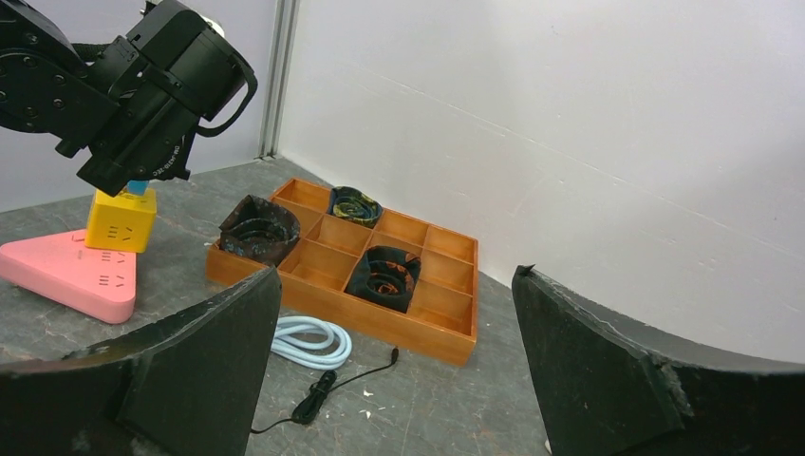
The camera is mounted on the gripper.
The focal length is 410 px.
Input: To reach the pink triangular power strip, what x, y, z offset in centimeters should be added to the fingertip position? Axes are the camera's: x right, y down, z forward.
Output: [-32.4, 3.1, 26.6]
